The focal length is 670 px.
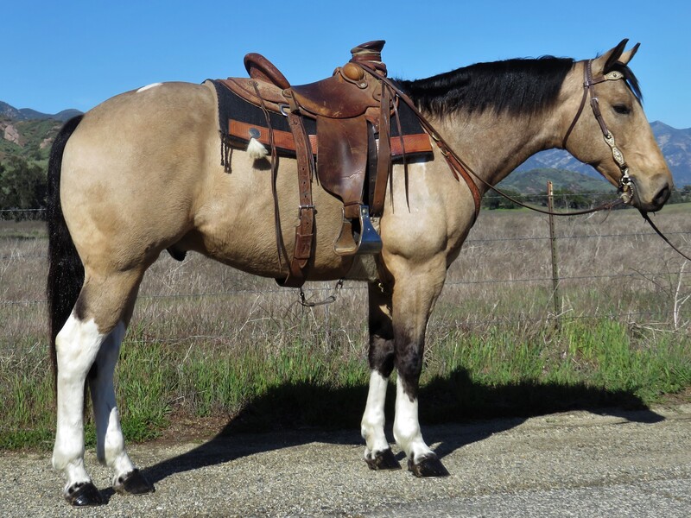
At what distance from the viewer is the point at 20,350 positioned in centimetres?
523

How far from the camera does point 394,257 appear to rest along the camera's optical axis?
12.8ft

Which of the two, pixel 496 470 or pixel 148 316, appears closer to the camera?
pixel 496 470

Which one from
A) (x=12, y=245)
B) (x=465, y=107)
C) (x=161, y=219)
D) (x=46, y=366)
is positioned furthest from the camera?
(x=12, y=245)

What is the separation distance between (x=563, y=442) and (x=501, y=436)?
426mm

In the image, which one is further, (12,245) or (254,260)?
(12,245)

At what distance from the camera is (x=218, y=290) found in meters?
7.41

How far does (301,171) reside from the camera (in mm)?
3688

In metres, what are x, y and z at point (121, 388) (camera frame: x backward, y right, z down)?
(-4.93, -1.65, 0.96)

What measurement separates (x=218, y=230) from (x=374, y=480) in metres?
1.69

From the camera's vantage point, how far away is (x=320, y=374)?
18.2ft

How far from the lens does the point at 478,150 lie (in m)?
4.23

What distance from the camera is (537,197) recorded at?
281 inches

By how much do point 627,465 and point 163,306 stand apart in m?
4.19

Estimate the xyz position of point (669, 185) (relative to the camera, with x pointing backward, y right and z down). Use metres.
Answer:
(-4.13, 2.00, -0.46)

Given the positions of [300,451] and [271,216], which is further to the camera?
[300,451]

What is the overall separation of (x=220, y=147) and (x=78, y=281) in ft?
3.66

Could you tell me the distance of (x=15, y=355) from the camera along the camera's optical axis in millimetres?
5156

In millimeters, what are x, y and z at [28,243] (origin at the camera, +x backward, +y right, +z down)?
(-10922, -5161, -261)

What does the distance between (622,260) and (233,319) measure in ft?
21.0

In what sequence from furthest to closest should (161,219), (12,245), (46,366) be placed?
1. (12,245)
2. (46,366)
3. (161,219)

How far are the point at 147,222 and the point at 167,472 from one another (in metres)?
1.57

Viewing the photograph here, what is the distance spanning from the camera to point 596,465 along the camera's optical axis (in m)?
4.06
